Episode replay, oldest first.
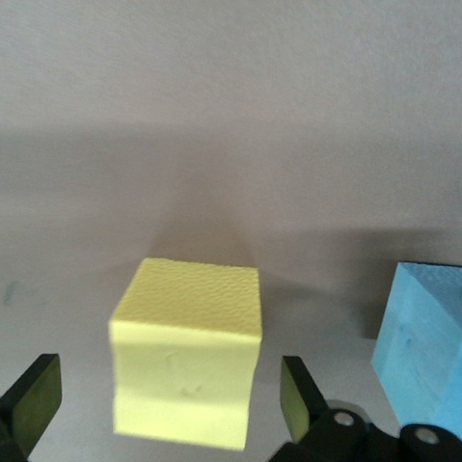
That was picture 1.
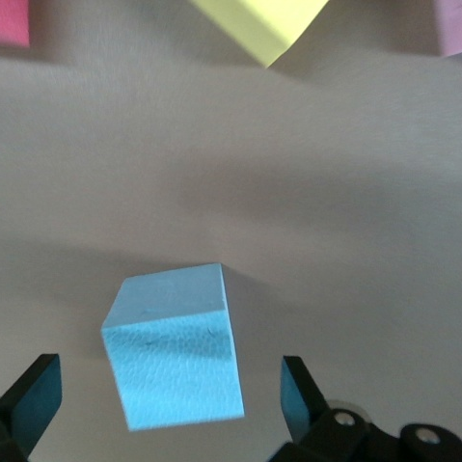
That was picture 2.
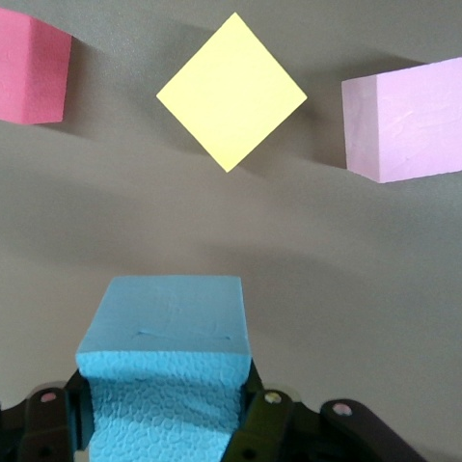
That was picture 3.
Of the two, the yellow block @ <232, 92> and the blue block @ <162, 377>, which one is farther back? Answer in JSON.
{"estimate": "yellow block"}
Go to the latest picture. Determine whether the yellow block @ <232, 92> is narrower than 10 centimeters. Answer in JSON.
{"estimate": true}
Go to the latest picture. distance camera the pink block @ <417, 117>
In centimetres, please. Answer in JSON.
{"estimate_cm": 20.9}
